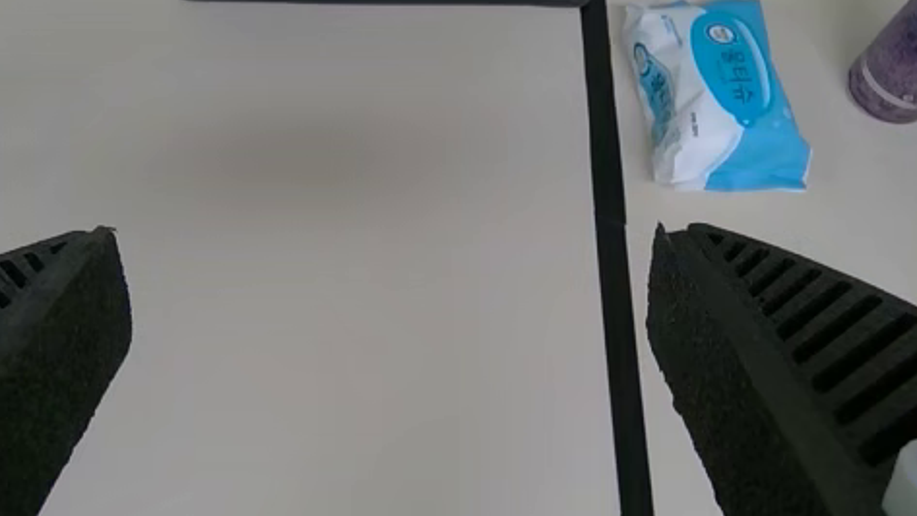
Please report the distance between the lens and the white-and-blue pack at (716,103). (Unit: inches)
17.4 inches.

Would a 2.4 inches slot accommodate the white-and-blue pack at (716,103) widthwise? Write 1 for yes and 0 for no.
0

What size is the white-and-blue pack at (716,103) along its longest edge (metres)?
0.120 metres.

